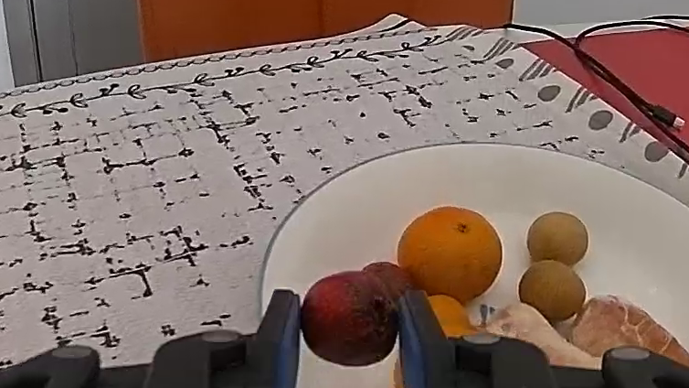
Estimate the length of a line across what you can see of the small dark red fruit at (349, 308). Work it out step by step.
Actual span ≈ 2.0 cm
Edges: (349, 272), (349, 365)
Span in pixels = 365 - 272 = 93 px
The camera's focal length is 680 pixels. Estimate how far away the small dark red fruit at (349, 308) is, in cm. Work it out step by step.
Depth = focal length · actual span / span in pixels = 680 · 2.0 / 93 = 14.6 cm
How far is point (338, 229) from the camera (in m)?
0.272
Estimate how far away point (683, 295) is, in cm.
26.6
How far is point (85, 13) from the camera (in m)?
1.538
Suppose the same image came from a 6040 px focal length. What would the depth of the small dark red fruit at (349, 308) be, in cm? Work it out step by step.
Depth = focal length · actual span / span in pixels = 6040 · 2.0 / 93 = 129.9 cm
